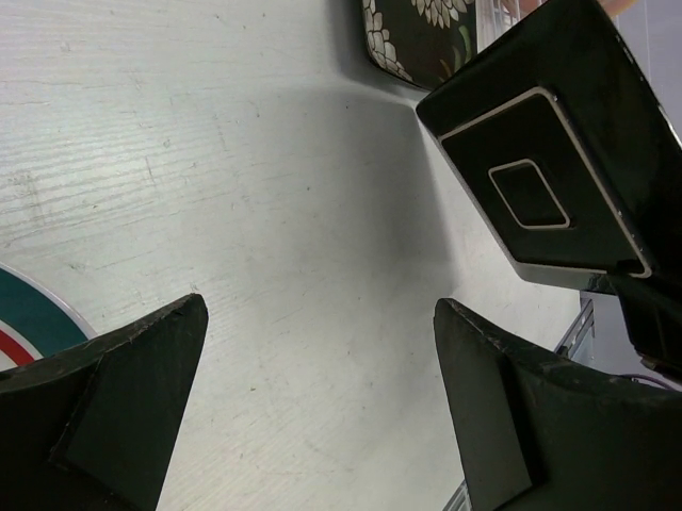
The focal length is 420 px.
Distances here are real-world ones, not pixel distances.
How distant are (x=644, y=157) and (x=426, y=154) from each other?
0.216m

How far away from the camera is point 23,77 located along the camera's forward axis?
185 mm

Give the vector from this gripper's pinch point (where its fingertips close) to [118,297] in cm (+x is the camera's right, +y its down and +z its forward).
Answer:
(-10.6, 0.3, 6.7)

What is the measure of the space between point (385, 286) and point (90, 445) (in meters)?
0.313

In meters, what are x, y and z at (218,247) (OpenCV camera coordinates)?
(-0.070, -0.007, 0.258)

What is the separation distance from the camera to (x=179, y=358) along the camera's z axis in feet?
0.417

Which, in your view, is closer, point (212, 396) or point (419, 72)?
point (212, 396)

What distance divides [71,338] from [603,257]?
1.070 ft

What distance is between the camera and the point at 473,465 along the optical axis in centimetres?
10.8

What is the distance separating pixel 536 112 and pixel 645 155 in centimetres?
6.5

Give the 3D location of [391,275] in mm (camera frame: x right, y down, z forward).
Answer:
(54, 14, 386)

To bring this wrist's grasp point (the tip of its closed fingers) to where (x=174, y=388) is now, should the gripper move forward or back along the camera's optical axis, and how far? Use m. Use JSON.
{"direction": "back", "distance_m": 0.026}

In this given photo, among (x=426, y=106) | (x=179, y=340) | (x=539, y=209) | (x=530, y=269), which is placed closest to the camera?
(x=179, y=340)

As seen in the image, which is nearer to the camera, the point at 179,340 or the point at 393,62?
the point at 179,340

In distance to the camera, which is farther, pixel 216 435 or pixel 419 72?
pixel 419 72

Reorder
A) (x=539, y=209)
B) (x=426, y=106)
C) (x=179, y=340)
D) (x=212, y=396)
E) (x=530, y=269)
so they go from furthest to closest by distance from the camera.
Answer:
1. (x=530, y=269)
2. (x=426, y=106)
3. (x=539, y=209)
4. (x=212, y=396)
5. (x=179, y=340)

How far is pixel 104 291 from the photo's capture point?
0.211m

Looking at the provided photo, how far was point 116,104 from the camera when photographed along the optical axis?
0.698 ft

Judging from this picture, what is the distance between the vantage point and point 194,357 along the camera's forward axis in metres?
0.141

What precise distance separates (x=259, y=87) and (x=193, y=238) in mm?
111

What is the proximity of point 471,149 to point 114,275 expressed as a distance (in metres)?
0.269

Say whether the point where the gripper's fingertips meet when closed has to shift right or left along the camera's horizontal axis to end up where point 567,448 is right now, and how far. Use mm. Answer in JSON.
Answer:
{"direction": "right", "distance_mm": 42}

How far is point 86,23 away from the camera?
20.2 centimetres

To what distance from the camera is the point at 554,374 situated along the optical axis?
0.259 feet

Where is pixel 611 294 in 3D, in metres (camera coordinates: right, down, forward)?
(0.207, 0.026, 0.307)

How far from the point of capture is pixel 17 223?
0.185 m

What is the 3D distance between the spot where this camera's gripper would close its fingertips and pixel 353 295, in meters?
0.201
